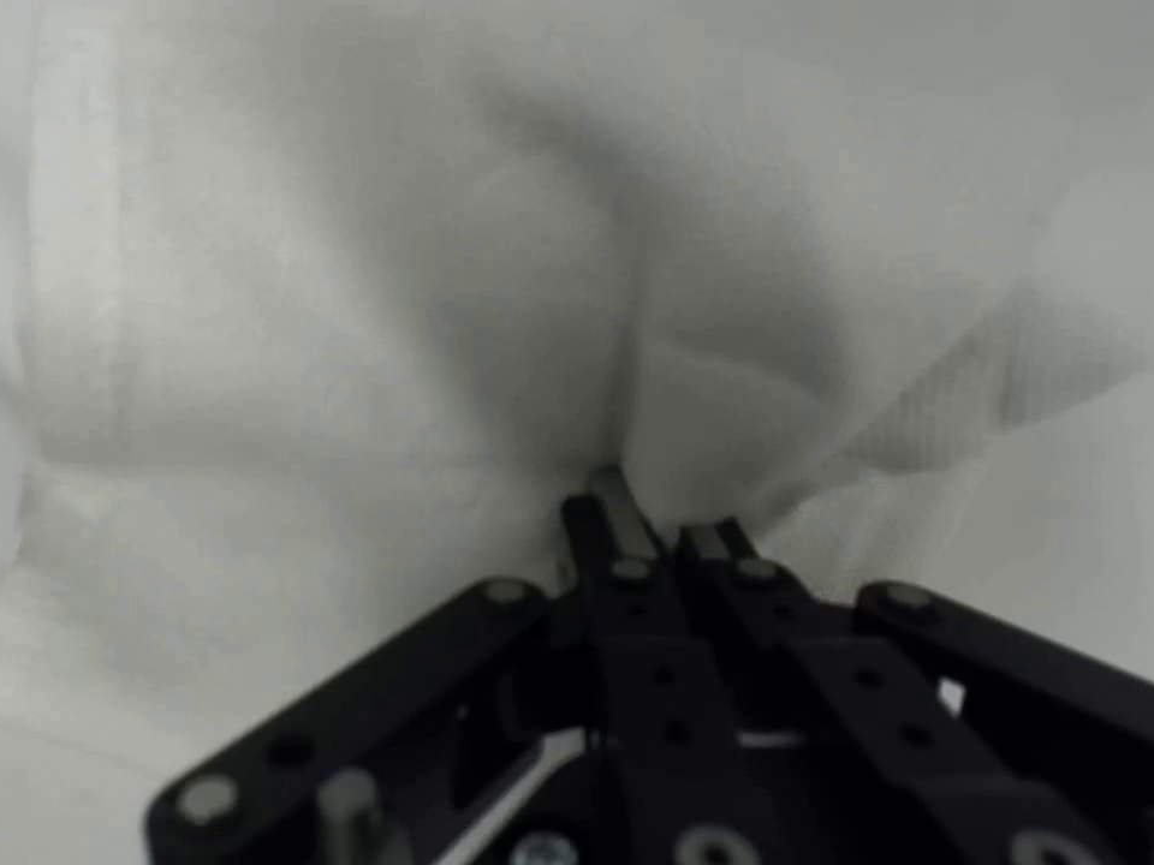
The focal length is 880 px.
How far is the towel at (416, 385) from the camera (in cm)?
16.6
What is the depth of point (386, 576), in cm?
18.0
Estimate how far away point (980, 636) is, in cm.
11.5
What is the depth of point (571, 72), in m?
0.140
